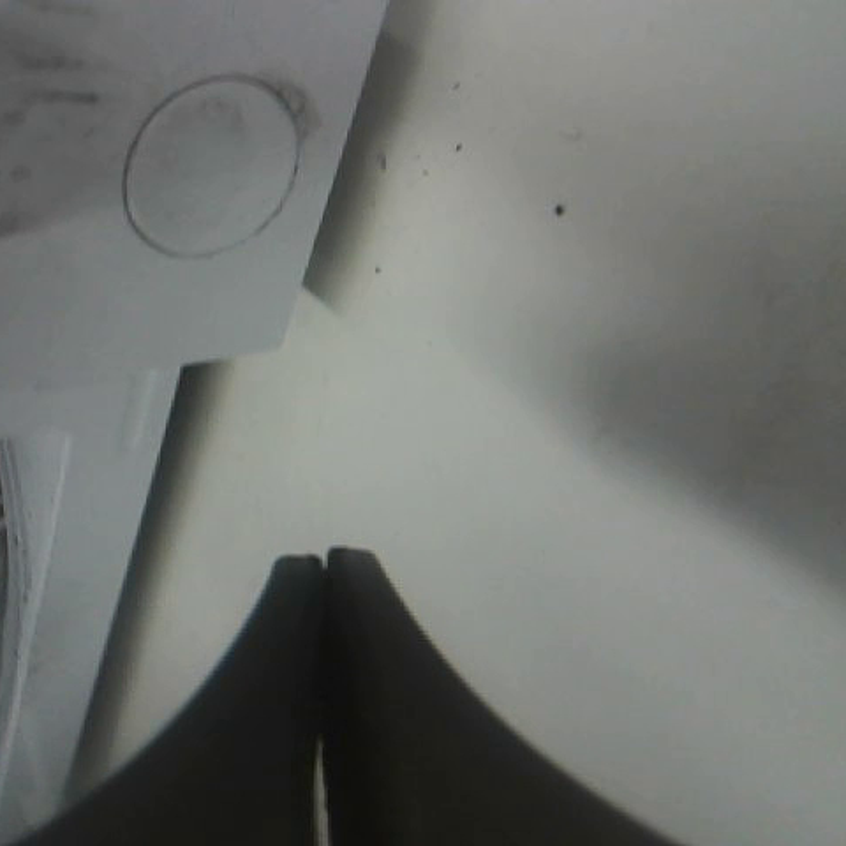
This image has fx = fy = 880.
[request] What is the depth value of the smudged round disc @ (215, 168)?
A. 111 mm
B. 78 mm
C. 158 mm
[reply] C.
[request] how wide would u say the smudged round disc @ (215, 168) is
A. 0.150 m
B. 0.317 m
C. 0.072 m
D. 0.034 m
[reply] D.
